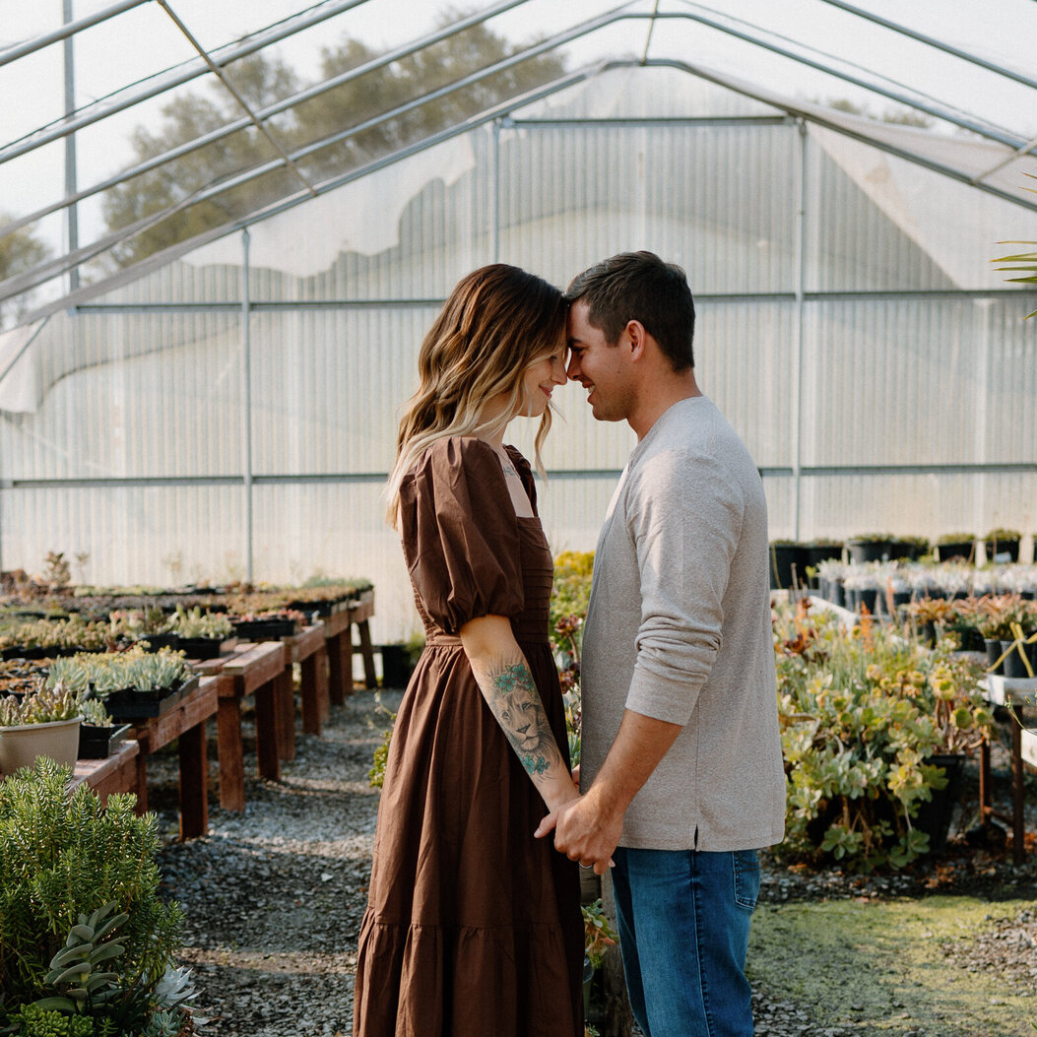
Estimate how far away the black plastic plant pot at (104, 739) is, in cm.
368.6
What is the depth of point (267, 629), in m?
6.387
